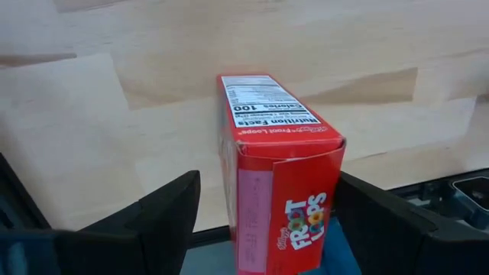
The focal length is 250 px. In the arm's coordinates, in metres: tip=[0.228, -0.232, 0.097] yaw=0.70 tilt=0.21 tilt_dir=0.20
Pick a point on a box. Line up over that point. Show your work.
Box: pixel (283, 147)
Going straight down, the gripper lands at: (268, 182)
Error right in the picture ≈ 0.001 m
Error up in the picture ≈ 0.024 m
Picture right, in the arm's axes = (cos(yaw), sin(yaw)) = (cos(0.70), sin(0.70)) = (0.765, 0.644)
Picture up, in the arm's axes = (-sin(yaw), cos(yaw)) = (-0.644, 0.765)
Move = error right × picture right + error up × picture up = 0.001 × (0.765, 0.644) + 0.024 × (-0.644, 0.765) = (-0.015, 0.019) m
Target = tip + move = (0.228, -0.232) + (-0.015, 0.019) = (0.213, -0.213) m
Length of the move = √((-0.015)² + 0.019²) = 0.024 m
Lined up before the move (within 0.02 m)? 0.024 ≥ 0.02, so no
